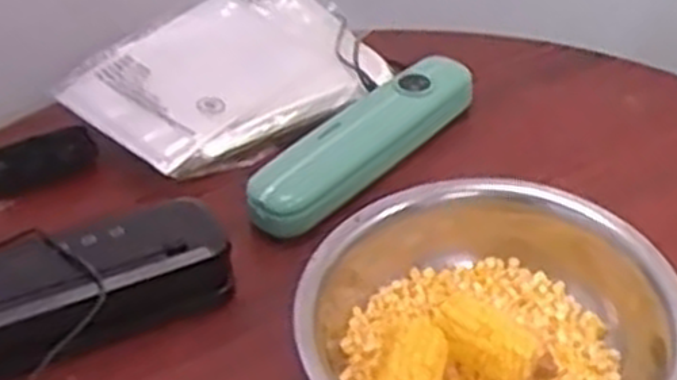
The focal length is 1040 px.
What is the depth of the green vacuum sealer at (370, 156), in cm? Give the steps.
Edges: (253, 222), (465, 65)
Physical size ≈ 28.8 cm
Apparent size = √((465 - 253)² + (222 - 65)²) = 264 px
Distance = focal length · physical size / apparent size = 1040 · 28.8 / 264 = 113.5 cm
